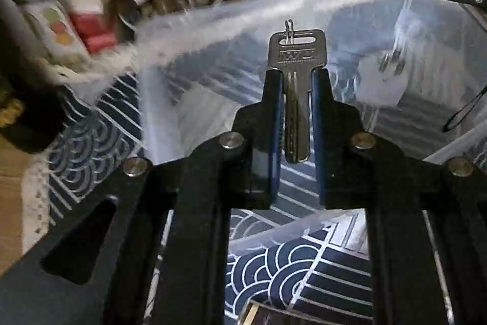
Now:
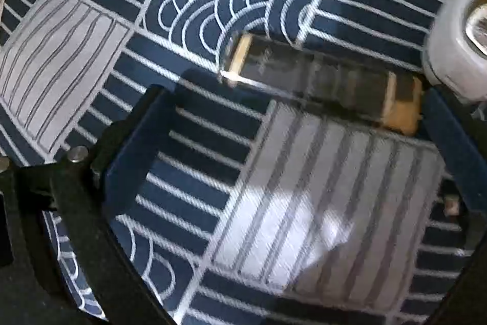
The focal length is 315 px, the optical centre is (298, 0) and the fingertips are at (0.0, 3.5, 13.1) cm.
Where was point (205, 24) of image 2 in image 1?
[224, 288]
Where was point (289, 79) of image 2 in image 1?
out of view
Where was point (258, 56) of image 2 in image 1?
[262, 317]
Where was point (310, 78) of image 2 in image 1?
out of view
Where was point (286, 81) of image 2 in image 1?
out of view
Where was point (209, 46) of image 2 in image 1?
[228, 303]
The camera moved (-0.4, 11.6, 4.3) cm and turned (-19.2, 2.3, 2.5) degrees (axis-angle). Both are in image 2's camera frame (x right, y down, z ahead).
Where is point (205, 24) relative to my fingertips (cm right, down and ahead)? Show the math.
Same point in image 1: (224, 288)
Lens distortion: too large to triangulate
Depth by eye ≈ 13.3 cm
Right of the camera = (x − centre x) × depth ÷ focal length = (205 − 298) × 13.3 ÷ 315 = -3.9 cm
Down from the camera = (y − centre y) × depth ÷ focal length = (24 − 0) × 13.3 ÷ 315 = 1.0 cm
From the fingertips = (right, down, depth) − fingertips = (-3.9, 1.0, 13.3) − (0.0, 3.5, 13.1) = (-3.9, -2.5, 0.2) cm
Between the fingers? no
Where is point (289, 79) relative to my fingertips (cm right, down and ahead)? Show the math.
Same point in image 1: out of view, so can't triangulate
Depth by eye ≈ 11.5 cm
Right of the camera = (x − centre x) × depth ÷ focal length = (289 − 298) × 11.5 ÷ 315 = -0.3 cm
Down from the camera = (y − centre y) × depth ÷ focal length = (79 − 0) × 11.5 ÷ 315 = 2.9 cm
From the fingertips = (right, down, depth) − fingertips = (-0.3, 2.9, 11.5) − (0.0, 3.5, 13.1) = (-0.3, -0.6, -1.6) cm
Between the fingers? yes
